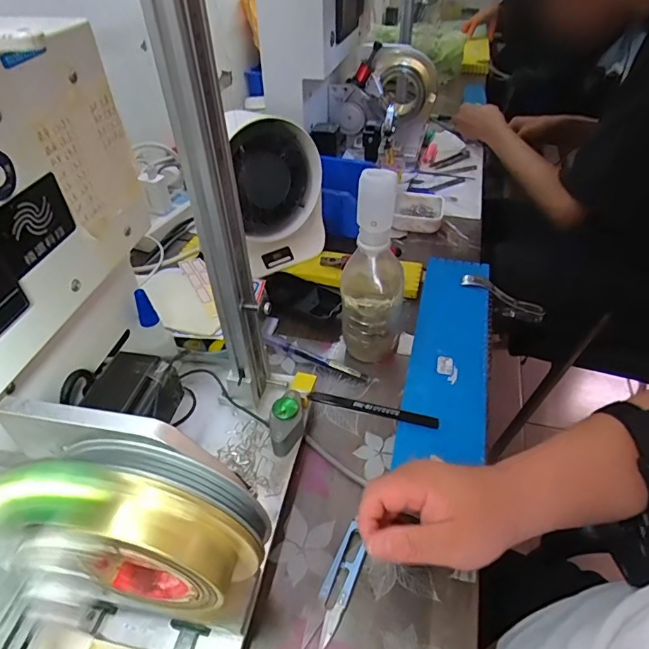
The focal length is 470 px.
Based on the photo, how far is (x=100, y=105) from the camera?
0.325 m

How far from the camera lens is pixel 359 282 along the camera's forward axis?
1.777 ft

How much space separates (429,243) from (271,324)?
28.4 cm

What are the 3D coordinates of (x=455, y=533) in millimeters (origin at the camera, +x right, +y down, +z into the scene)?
(85, 136, 308)

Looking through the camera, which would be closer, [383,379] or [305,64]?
[383,379]

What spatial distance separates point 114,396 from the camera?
1.204 ft

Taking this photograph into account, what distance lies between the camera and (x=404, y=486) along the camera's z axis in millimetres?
319

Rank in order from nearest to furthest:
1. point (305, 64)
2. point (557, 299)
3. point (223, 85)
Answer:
point (305, 64) → point (557, 299) → point (223, 85)

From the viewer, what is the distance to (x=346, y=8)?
75.8cm

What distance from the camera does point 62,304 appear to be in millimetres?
316

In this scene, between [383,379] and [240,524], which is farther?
[383,379]

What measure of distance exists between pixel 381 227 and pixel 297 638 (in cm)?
34.4

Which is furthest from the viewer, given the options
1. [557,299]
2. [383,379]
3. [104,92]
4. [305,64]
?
[557,299]

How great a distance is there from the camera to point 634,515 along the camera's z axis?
1.113 feet

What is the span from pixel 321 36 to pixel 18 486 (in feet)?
2.308

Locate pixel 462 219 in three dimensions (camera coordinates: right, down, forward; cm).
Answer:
(22.3, -16.9, 76.2)

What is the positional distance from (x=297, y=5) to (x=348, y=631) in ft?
2.365

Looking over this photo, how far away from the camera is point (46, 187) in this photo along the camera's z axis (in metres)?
0.286

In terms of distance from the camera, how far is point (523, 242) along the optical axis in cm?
81.5

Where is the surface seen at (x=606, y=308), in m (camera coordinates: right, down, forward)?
(0.473, -0.027, 0.792)

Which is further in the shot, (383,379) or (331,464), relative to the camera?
(383,379)

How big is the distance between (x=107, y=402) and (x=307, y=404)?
186mm

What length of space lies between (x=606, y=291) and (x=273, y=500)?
673 millimetres
